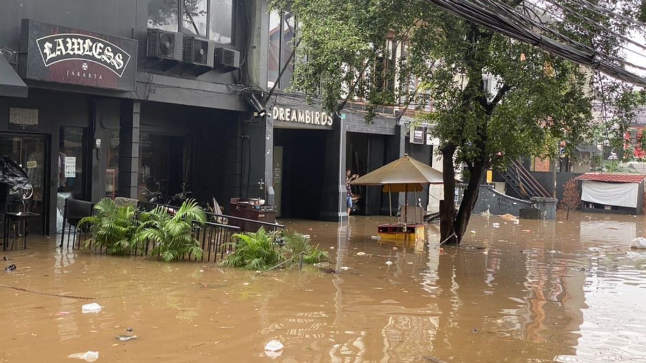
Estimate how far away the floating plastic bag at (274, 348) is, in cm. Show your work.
Edge pixels: (263, 348), (283, 348)
Real size ≈ 20.6 cm
Apparent size = 283 - 263 = 20 px
Focal length ≈ 730 px
Distance = focal length * real size / apparent size = 730 * 20.6 / 20 = 751.9 cm
